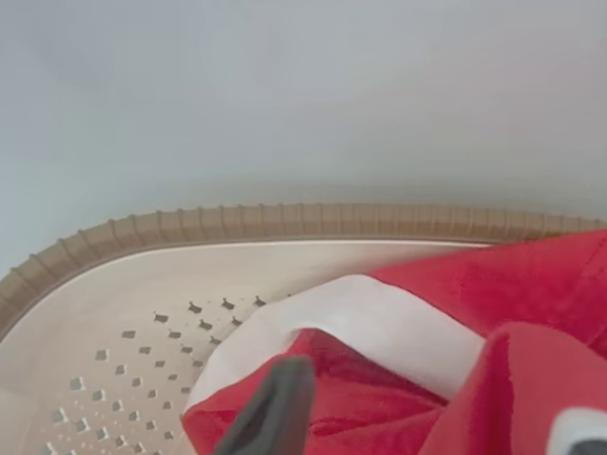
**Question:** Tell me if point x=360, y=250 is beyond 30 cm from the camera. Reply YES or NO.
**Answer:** NO

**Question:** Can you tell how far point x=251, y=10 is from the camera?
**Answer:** 14.5 cm

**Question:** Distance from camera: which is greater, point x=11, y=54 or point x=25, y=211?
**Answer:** point x=25, y=211

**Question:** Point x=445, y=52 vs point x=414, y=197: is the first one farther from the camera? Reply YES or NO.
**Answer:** NO

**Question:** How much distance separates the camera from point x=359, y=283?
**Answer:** 19.9 cm

